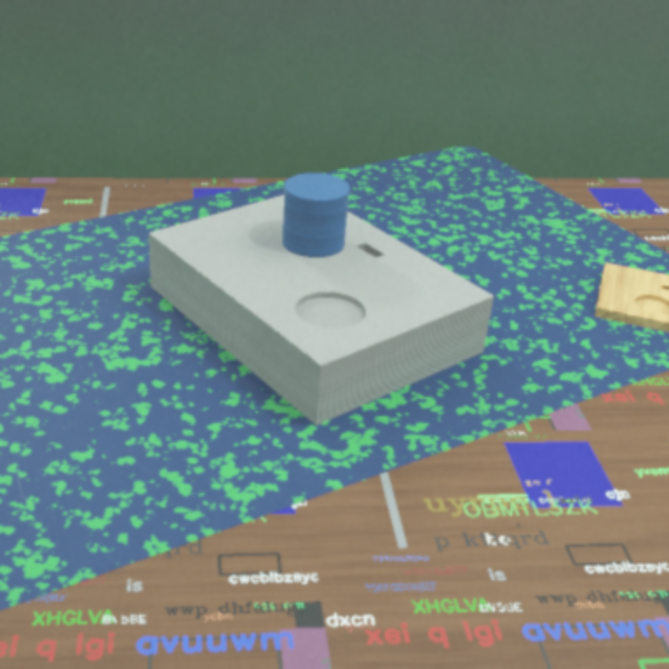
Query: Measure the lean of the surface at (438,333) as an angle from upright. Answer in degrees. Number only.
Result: 0
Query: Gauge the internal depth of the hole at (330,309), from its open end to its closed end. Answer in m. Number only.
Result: 0.005
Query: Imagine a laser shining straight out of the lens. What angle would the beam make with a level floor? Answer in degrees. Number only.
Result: 33
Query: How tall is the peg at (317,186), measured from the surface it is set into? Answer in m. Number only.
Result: 0.047
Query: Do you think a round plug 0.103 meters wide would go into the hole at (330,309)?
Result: Nope
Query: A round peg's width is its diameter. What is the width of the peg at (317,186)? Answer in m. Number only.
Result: 0.048
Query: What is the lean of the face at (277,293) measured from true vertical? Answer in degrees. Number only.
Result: 90
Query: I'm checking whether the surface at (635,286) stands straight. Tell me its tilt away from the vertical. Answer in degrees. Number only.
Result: 89
